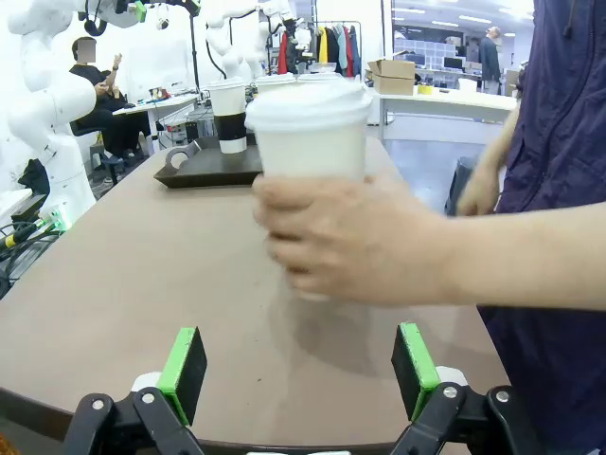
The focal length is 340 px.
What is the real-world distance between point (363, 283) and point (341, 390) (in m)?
0.09

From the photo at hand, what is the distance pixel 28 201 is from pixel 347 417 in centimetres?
123.8

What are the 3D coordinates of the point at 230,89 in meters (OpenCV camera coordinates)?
(-0.158, -0.317, 0.686)

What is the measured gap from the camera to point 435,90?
184.4cm

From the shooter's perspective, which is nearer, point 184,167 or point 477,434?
point 477,434

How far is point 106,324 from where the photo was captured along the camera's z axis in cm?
30.8

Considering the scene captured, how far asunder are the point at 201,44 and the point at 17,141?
184.5cm

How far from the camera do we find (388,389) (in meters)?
0.24

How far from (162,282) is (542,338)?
0.44 metres

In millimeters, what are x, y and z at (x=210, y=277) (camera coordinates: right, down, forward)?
(-105, 47, 378)

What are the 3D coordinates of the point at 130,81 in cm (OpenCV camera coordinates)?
(-129.6, -115.9, 215.4)

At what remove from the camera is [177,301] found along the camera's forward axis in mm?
341

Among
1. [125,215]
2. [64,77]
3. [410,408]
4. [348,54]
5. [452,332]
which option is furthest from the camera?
[348,54]

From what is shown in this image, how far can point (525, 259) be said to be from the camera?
0.18 meters

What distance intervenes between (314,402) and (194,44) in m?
2.68

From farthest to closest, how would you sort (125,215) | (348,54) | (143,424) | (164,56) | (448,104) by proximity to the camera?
(348,54) > (164,56) > (448,104) > (125,215) > (143,424)

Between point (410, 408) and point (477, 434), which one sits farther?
point (410, 408)

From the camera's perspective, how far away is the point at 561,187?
0.27 meters

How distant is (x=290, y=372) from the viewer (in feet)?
0.86

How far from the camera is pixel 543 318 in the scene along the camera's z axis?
30.4cm

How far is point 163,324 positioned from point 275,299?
4.57 inches

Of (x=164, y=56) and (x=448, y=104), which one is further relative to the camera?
(x=164, y=56)

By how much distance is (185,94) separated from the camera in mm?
2357
